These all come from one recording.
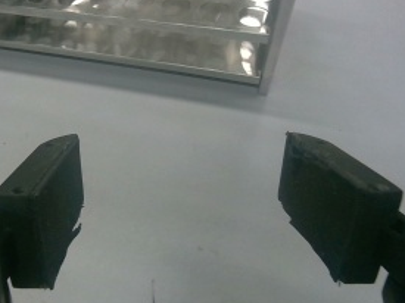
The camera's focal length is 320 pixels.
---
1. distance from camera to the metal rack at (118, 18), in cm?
18.5 cm
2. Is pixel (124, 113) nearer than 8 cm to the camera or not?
nope
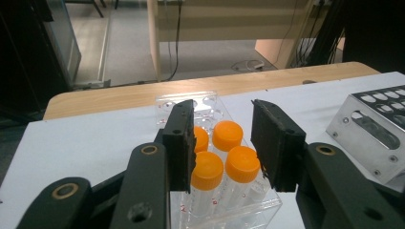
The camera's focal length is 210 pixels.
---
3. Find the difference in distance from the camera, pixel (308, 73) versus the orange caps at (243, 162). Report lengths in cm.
40.6 cm
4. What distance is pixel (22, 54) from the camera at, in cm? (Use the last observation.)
102.3 cm
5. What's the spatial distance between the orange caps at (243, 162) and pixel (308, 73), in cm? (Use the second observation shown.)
49.3 cm
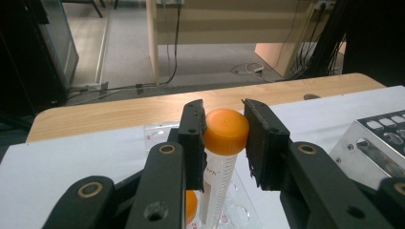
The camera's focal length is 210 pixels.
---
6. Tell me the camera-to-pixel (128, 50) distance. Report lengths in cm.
206.2 cm
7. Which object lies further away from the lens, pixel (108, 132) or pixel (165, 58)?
pixel (165, 58)
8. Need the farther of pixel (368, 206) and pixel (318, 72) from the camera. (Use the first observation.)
pixel (318, 72)
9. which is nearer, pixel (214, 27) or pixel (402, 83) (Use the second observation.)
pixel (402, 83)
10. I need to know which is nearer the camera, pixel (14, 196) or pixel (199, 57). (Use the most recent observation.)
pixel (14, 196)
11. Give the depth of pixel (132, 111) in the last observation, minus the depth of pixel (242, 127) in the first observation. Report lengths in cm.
18.4 cm
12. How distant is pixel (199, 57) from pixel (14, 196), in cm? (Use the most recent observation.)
200.5 cm
